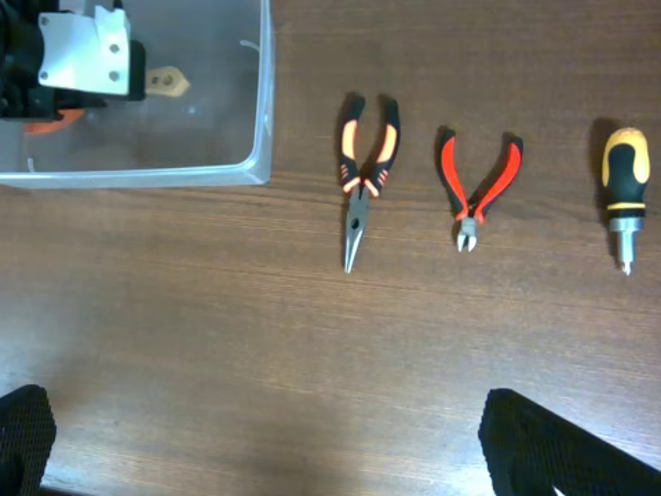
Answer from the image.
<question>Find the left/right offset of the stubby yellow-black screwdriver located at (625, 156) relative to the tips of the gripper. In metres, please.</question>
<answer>Right by 0.293 metres</answer>
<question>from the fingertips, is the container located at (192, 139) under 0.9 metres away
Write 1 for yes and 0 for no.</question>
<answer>1</answer>
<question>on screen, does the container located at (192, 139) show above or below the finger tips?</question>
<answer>Above</answer>
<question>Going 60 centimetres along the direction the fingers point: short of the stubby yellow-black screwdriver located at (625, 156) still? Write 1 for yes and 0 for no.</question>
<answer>0</answer>
